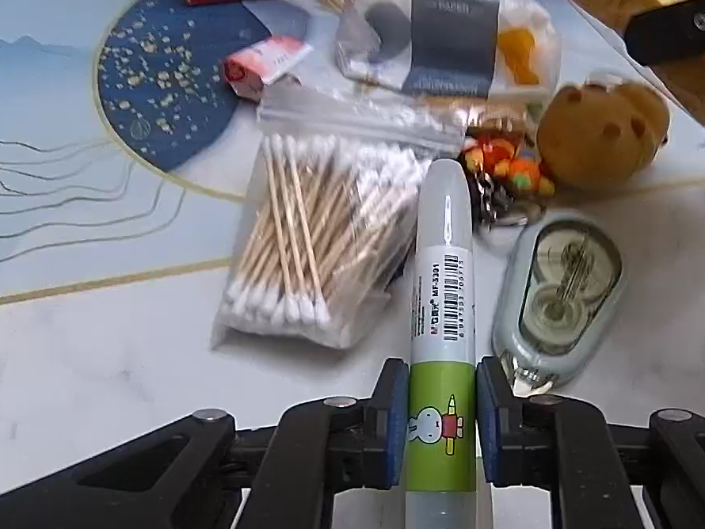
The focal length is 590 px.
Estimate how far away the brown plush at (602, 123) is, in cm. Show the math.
Real span ≈ 5.0 cm
Endpoints: (600, 83), (607, 192)
Apparent span = √((607 − 600)² + (192 − 83)²) = 109 px
Depth = focal length × real span ÷ apparent span = 590 × 5.0 ÷ 109 = 27.1 cm
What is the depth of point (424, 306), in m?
0.155
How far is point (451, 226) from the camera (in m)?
0.167
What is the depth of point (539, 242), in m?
0.243
